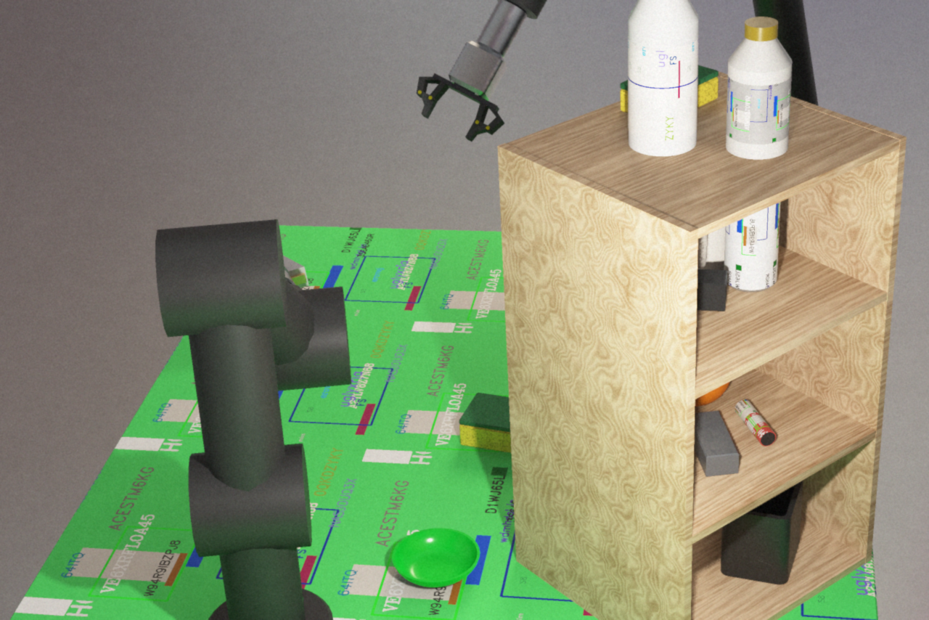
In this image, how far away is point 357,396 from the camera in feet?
7.160

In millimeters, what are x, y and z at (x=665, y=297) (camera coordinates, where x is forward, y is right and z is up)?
(1494, 180, 11)

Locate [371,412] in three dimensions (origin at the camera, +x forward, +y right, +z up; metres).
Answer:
(2.148, -0.120, -0.131)

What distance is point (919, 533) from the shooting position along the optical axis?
3279 mm

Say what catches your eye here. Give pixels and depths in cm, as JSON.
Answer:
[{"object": "block", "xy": [714, 445], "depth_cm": 169.1}, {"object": "bin", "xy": [764, 539], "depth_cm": 176.7}]

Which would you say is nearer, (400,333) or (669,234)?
(669,234)

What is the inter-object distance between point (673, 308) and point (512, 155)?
0.233 meters

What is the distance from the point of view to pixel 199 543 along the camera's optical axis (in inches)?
63.85

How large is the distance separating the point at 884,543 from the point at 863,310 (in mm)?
1725

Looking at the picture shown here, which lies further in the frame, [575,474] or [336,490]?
[336,490]

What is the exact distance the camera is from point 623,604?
5.645 feet

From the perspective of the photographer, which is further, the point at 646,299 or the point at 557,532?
the point at 557,532

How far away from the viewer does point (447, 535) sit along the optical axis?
6.173 feet

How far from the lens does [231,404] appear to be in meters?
1.577

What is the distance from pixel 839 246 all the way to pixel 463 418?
56.1 cm

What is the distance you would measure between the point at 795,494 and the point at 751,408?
0.359 ft

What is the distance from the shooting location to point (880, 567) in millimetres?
3195

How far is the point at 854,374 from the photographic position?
1.741 meters
